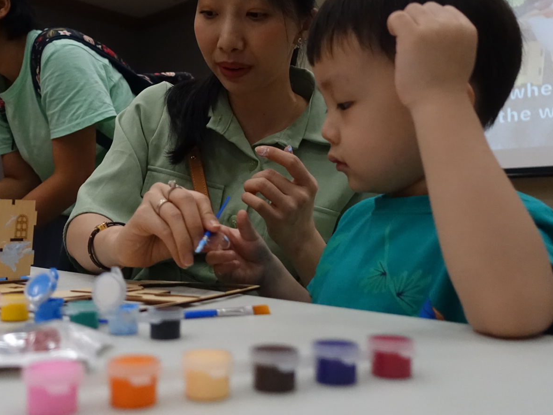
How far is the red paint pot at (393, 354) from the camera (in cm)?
33.0
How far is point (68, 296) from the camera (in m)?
0.606
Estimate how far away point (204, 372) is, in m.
0.289
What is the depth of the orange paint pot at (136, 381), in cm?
27.9
